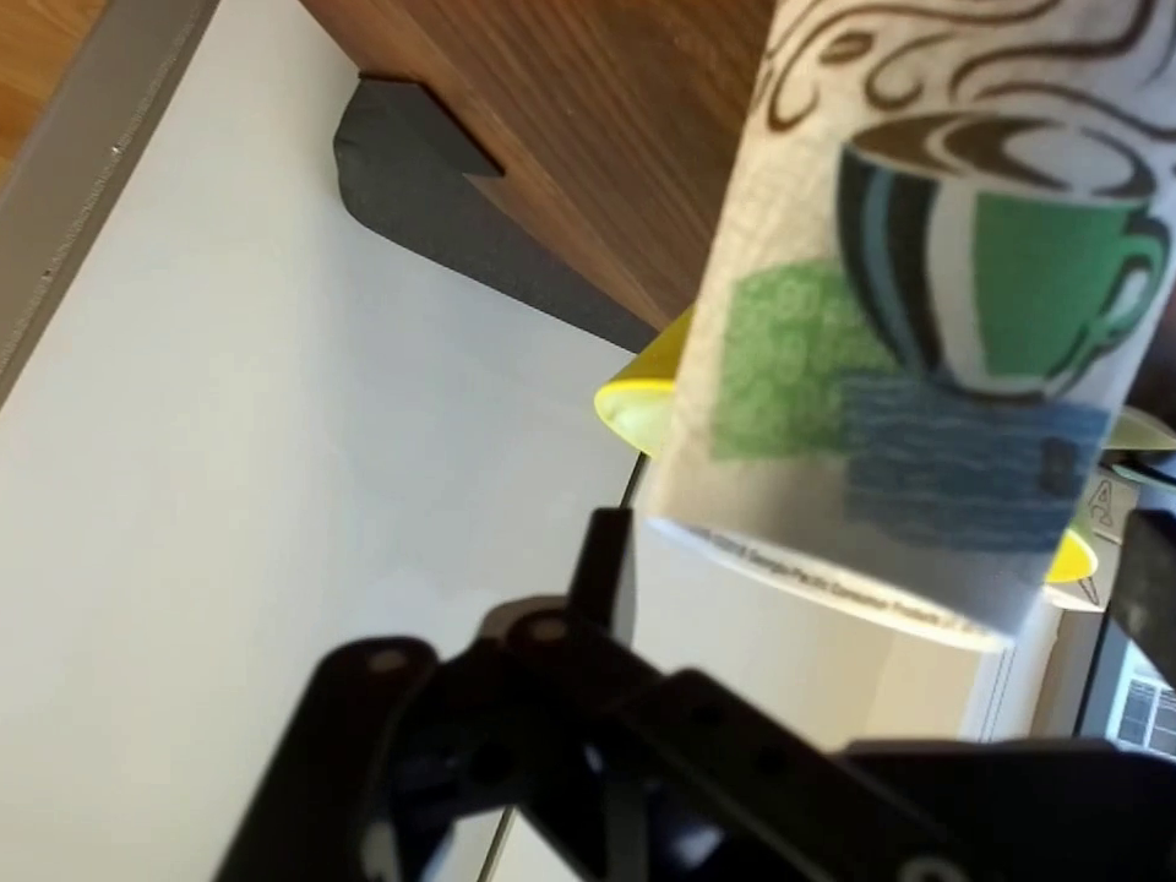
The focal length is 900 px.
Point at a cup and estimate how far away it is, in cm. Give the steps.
Pixel: (1001, 234)
Edge pixels: (842, 256), (1169, 256)
Size in the image = 1169 - 842 = 327 px
Real size: about 4.5 cm
Distance from the camera = focal length * real size / size in the image = 900 * 4.5 / 327 = 12.4 cm
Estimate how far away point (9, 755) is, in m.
1.33
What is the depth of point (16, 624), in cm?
133.9
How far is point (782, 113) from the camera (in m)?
0.13
